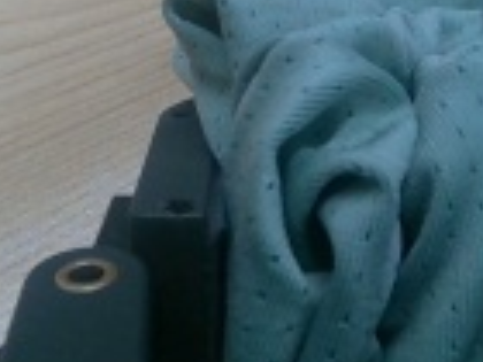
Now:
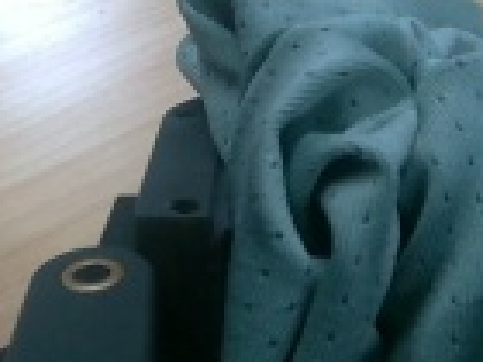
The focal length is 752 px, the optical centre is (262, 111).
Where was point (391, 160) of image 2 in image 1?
moved
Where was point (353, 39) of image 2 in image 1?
moved
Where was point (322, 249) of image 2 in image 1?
on the gripper
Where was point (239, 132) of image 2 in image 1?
on the gripper
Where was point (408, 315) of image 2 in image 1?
on the gripper
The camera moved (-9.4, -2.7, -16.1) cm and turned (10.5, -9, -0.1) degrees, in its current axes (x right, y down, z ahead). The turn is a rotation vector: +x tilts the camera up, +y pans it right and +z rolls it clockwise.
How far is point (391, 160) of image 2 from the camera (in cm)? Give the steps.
In image 1: it moved, so can't triangulate
Estimated depth ≈ 8.0 cm
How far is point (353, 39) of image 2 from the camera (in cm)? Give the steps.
In image 1: it moved, so can't triangulate
Estimated depth ≈ 8.9 cm
